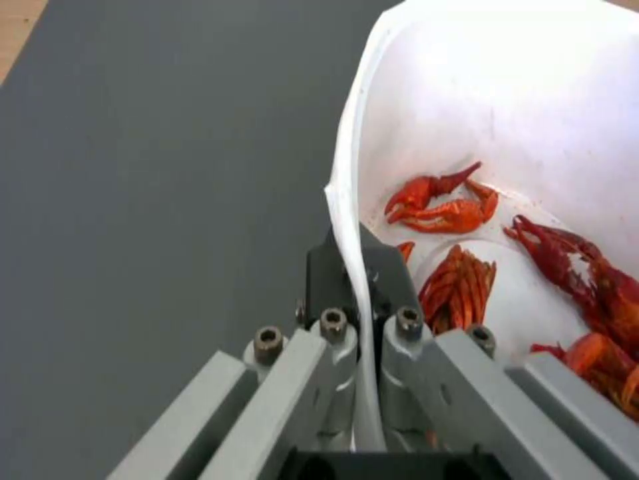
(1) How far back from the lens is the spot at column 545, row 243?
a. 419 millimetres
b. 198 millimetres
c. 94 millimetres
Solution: b. 198 millimetres
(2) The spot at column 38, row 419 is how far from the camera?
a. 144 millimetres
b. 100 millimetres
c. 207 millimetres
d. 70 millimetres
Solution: a. 144 millimetres
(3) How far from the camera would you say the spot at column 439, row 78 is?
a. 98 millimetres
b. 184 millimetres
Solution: b. 184 millimetres
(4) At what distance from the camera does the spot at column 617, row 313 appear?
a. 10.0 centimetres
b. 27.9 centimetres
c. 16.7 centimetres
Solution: c. 16.7 centimetres
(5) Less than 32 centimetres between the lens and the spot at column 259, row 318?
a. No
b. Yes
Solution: b. Yes
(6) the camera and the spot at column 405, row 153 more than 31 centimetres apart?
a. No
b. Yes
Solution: a. No
